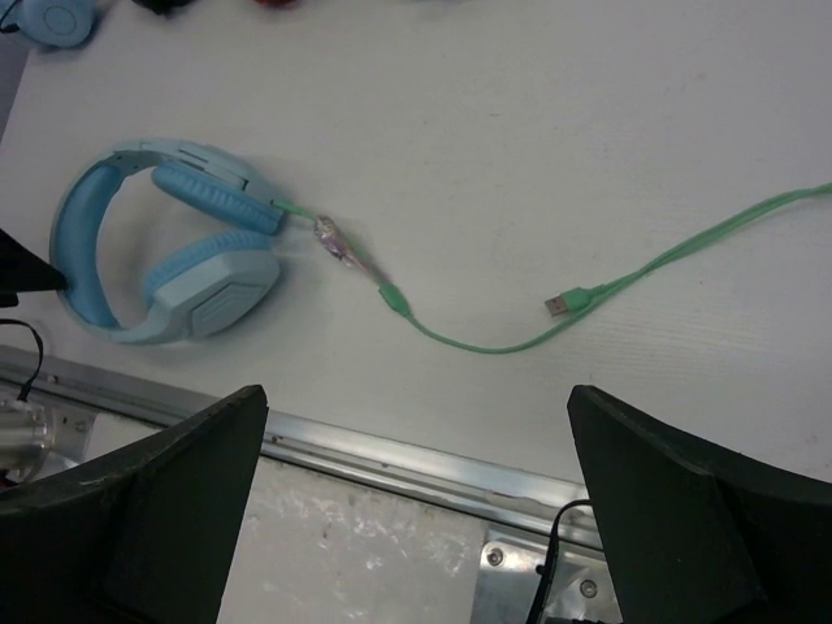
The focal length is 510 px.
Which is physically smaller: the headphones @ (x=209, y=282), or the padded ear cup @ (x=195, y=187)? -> The padded ear cup.
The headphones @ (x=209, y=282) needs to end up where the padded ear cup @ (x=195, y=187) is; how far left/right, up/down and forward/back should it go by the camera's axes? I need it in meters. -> Left 0.022 m; up 0.078 m; forward 0.025 m.
